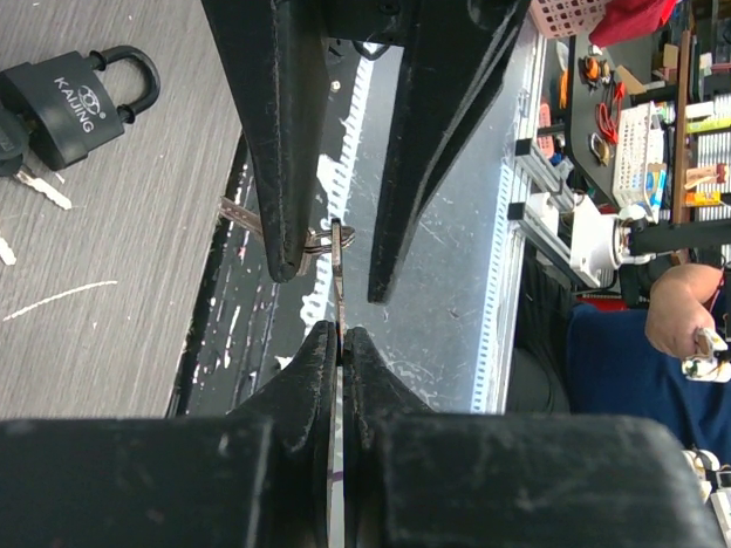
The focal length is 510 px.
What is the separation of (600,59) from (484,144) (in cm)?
74.9

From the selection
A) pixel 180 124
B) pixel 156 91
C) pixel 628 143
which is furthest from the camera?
pixel 628 143

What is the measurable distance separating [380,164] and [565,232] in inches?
24.11

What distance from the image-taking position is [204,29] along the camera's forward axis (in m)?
0.380

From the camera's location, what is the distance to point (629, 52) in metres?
4.463

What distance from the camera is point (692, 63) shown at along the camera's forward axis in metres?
2.635

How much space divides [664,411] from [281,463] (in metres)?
1.073

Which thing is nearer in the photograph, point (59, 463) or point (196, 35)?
point (59, 463)

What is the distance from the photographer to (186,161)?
0.368 meters

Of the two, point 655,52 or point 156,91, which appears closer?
point 156,91

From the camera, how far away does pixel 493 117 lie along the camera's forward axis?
78.2cm

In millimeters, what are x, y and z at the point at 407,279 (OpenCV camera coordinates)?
(48, 6, 593)

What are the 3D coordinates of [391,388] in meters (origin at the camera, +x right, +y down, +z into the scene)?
(0.005, 0.021, 0.095)

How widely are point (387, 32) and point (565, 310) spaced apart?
104.5 cm

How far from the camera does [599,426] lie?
0.116 ft

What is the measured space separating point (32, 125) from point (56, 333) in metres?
0.121

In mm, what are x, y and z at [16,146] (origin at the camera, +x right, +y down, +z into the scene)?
(-189, -69, 264)

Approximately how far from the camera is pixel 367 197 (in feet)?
1.756

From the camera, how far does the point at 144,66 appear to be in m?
0.340

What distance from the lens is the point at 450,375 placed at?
67.9 centimetres

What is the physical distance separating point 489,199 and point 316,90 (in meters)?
0.666

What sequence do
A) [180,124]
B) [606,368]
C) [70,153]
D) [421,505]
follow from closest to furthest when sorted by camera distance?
[421,505], [70,153], [180,124], [606,368]

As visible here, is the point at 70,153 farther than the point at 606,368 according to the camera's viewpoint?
No
